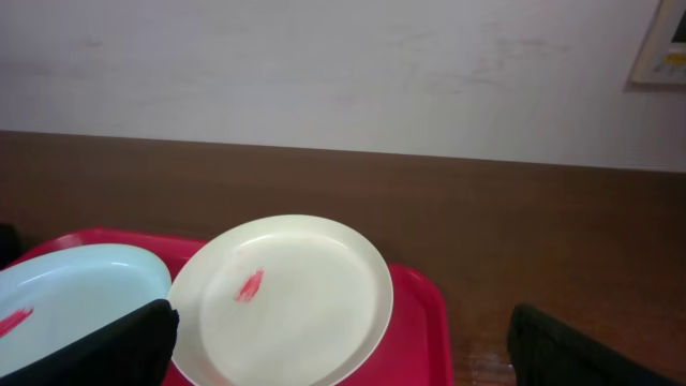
**Question:** Find the depth of pixel [359, 168]. (Unit: millimeters) Leave out the unit.
**Answer:** 589

**Question:** nearer the camera? the white plate at pixel [281, 295] or pixel [334, 57]
**Answer:** white plate at pixel [281, 295]

**Question:** Camera-to-pixel [142, 340] range, in millimeters? Leave out the unit.
**Answer:** 80

**Question:** what is distance of pixel [319, 175] to the camera
(Unit: millimeters) Leave out the unit.
**Answer:** 564

**Question:** Please tell me the depth of pixel [579, 143] as seen from the camera. (Unit: millimeters) Leave out the unit.
**Answer:** 593

